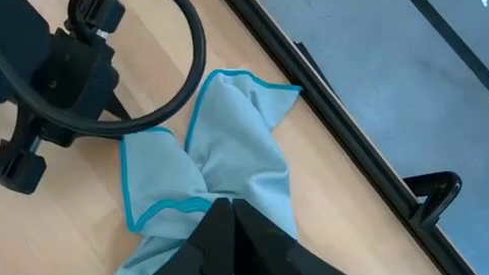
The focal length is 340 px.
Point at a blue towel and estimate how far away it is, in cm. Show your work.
Position in the image: (228, 164)
Edge pixels: (122, 174), (288, 177)
Size in pixels = √((288 - 122)² + (177 - 174)²) = 166 px
Real size ≈ 17.3 cm
Depth = focal length × real size / size in pixels = 340 × 17.3 / 166 = 35.4 cm
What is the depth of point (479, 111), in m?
1.389
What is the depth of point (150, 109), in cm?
37.4
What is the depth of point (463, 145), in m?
1.350
